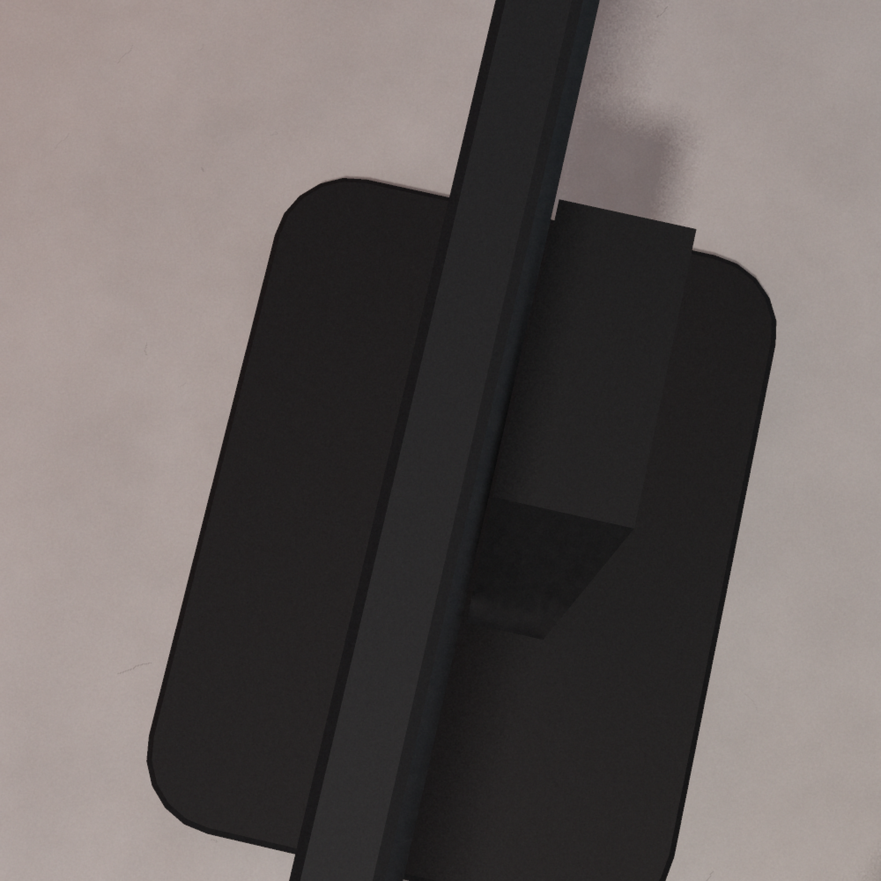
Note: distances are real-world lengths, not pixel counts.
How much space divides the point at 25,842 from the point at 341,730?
17.69 inches

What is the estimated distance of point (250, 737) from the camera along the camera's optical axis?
57.3 centimetres

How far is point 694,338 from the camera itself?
596 mm

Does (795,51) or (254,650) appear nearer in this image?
(254,650)

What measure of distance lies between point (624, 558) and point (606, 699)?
0.150 feet

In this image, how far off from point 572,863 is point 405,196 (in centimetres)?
22.3

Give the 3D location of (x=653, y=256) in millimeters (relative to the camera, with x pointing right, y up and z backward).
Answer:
(38, 33, -321)

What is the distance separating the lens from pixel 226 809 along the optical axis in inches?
22.38

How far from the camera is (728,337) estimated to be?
1.956 feet

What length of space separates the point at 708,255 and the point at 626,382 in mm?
295

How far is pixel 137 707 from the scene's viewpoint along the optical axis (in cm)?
58.4

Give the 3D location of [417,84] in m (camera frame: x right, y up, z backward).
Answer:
(-0.008, 0.122, -0.622)

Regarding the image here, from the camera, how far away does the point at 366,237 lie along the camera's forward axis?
1.975 feet

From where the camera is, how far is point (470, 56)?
24.57 inches

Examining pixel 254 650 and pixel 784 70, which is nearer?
pixel 254 650

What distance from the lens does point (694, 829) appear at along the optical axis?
0.578 metres

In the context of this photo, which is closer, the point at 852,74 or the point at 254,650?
the point at 254,650

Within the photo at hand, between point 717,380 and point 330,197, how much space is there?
0.465 feet

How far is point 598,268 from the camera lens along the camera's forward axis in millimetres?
321

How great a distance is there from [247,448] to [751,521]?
0.547 ft

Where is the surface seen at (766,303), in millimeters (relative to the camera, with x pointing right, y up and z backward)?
(107, 45, -598)
